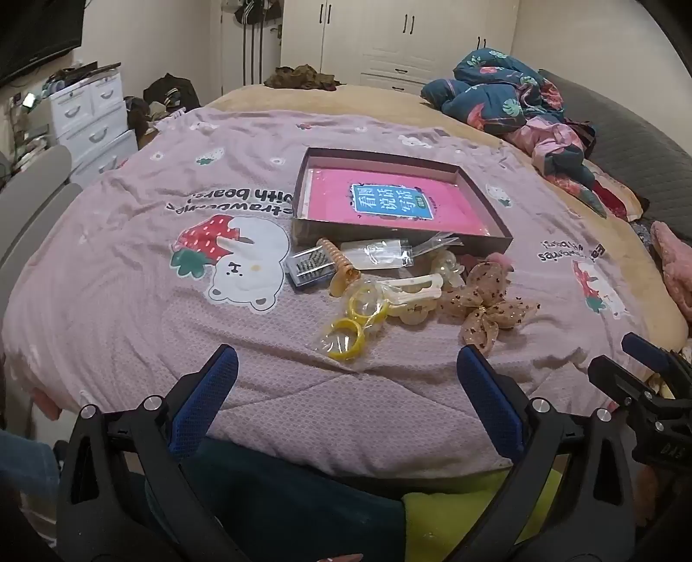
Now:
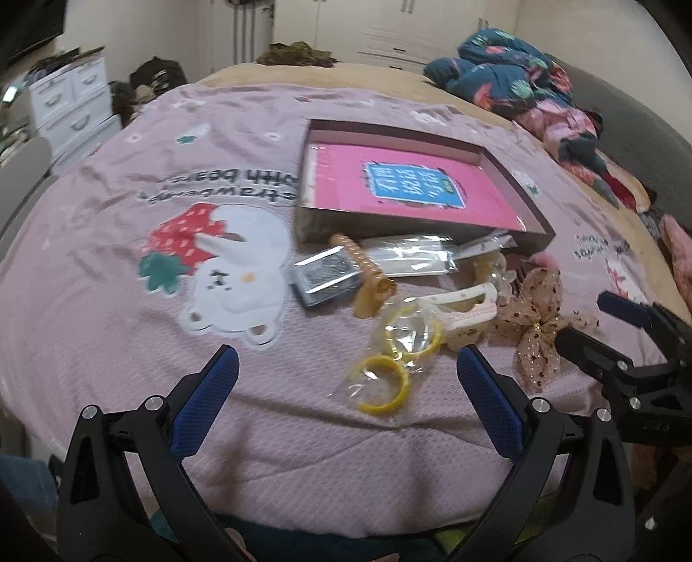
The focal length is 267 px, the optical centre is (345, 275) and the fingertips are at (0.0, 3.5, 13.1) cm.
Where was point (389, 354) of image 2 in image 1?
[349, 317]
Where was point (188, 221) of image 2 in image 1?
[210, 227]
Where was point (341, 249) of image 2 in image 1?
[322, 248]
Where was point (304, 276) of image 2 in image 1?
[295, 266]
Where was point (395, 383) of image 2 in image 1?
[353, 338]
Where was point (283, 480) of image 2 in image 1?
[269, 405]
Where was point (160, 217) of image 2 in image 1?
[187, 224]
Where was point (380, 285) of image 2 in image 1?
[348, 273]
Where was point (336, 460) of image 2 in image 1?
[309, 392]
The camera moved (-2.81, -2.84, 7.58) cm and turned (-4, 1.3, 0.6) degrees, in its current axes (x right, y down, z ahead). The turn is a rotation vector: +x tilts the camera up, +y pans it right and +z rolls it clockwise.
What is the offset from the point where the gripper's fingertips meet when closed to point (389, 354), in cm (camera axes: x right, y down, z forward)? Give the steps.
Match in image 1: (349, 317)
Lens distortion: small
Corrected for the turn = (349, 317) rotated by (4, -1.3, -0.6) degrees = (343, 298)
Shift in y = 298 - 354 = -56 px
Pixels from centre = 298 - 275 = 23 px
Depth = (focal length × move down - pixels from centre × move ahead) / shift = (267 × (-2.84) - 23 × 7.58) / (-56) = (-758.28 - 174.34) / (-56) = -932.62 / (-56) = 16.7 cm
Right of the camera ≈ 2.9 cm
Down from the camera ≈ 5.1 cm
Offset = (right, down, depth) - fingertips = (2.9, 5.1, 16.7) - (0.0, 3.5, 13.1) = (2.9, 1.6, 3.6) cm
Between the fingers? no
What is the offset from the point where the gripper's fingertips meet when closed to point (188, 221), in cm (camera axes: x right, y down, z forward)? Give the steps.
Match in image 1: (210, 227)
Lens distortion: too large to triangulate
Depth ≈ 23.3 cm
Right of the camera ≈ -15.9 cm
Down from the camera ≈ -5.5 cm
Offset = (right, down, depth) - fingertips = (-15.9, -5.5, 23.3) - (0.0, 3.5, 13.1) = (-15.9, -9.0, 10.2) cm
Between the fingers? no
